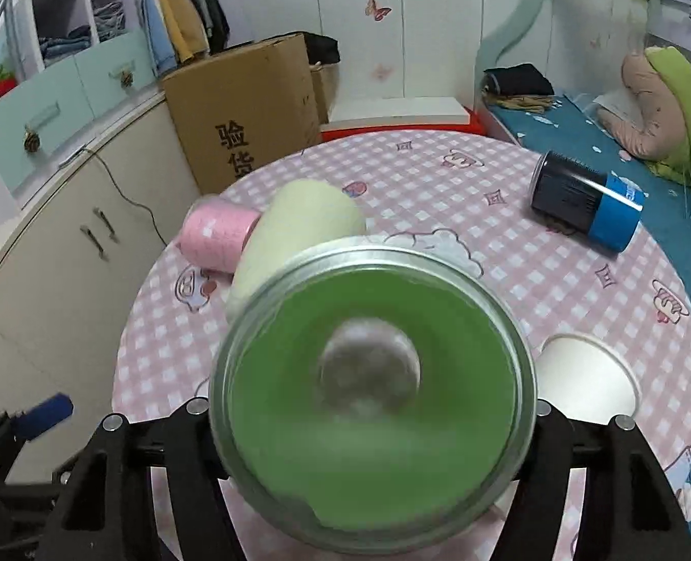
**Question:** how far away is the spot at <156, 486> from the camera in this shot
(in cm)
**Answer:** Approx. 15.4 centimeters

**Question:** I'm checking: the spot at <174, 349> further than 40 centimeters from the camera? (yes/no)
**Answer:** No

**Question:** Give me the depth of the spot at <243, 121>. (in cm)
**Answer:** Approx. 88.6 centimeters

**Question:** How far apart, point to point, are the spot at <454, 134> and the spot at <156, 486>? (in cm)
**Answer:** Approx. 52.3 centimeters

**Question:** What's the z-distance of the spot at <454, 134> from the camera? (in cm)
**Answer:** Approx. 40.6 centimeters

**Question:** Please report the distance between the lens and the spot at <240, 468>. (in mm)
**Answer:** Approx. 65 millimeters

